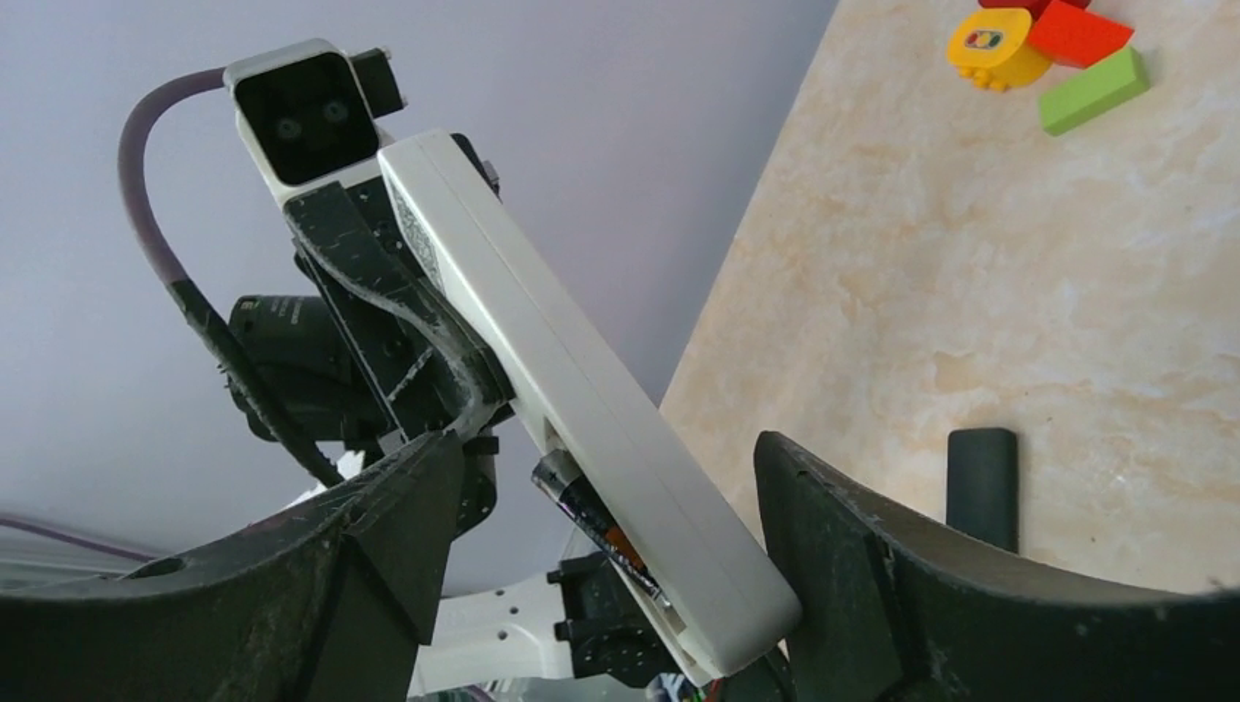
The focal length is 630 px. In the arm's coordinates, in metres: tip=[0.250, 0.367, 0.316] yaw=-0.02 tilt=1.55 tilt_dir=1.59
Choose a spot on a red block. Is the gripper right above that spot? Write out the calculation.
Red block: at (1078, 37)
Going straight down, the gripper lands at: (603, 442)
Gap right in the image ≈ 0.098 m
Gap up in the image ≈ 0.300 m
Image right, in the arm's axes = (cos(yaw), sin(yaw)) = (cos(-0.02), sin(-0.02)) = (1.000, -0.020)
Image up, in the arm's axes = (-sin(yaw), cos(yaw)) = (0.020, 1.000)
Move = gap right · image right + gap up · image up = 0.098 · (1.000, -0.020) + 0.300 · (0.020, 1.000) = (0.104, 0.298) m
Goal = tip + move = (0.250, 0.367) + (0.104, 0.298) = (0.354, 0.665) m
Length of the move = √(0.104² + 0.298²) = 0.316 m
Lined up (within 0.02 m)? 0.316 ≥ 0.02, so no
